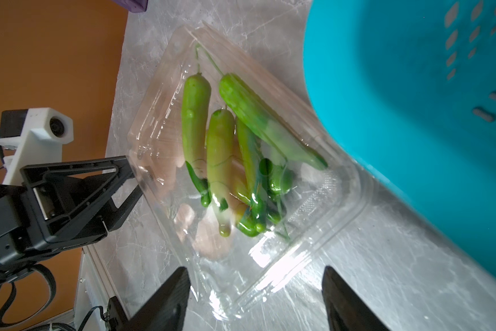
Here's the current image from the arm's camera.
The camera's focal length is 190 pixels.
Q1. How far left/right must the TCP travel to sit in line with the container at pixel 240,267? In inches, please.
A1. left 0.6

Q2. How far back from the lens is the container at pixel 240,267? In inches, please. Just the number.
A2. 7.9

